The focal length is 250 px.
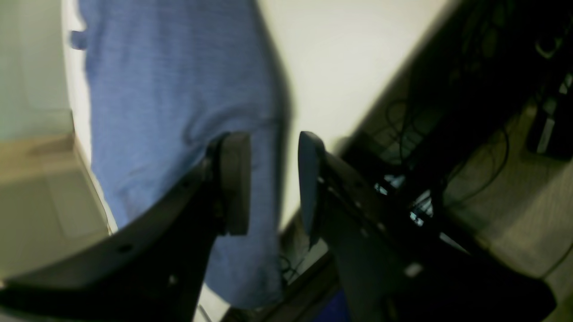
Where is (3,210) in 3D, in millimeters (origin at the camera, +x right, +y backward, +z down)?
(-724, -613, 126)

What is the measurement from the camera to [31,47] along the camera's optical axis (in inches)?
23.89

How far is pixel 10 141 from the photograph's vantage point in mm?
711

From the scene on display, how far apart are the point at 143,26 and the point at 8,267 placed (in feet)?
2.159

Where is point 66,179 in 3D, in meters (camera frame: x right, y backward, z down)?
(-0.655, -0.724, 0.054)

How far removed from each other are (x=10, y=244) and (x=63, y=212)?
0.395ft

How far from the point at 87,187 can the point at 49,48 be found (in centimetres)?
38.8

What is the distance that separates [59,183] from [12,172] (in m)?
0.113

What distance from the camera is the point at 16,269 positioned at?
1.829 ft

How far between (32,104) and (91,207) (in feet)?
1.088

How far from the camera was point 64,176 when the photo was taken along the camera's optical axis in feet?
2.381

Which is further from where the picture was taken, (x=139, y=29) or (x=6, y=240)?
(x=6, y=240)

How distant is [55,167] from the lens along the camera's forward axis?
72.9 cm

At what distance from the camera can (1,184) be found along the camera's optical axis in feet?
2.106

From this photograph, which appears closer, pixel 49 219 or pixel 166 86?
pixel 166 86

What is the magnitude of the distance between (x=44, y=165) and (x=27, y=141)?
9.6 cm

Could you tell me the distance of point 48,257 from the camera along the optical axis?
1.964ft

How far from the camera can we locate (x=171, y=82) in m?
0.306

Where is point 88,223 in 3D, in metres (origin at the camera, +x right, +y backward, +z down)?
(-0.556, -0.684, 0.176)

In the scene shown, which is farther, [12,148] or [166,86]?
[12,148]

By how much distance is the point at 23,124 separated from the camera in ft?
2.305
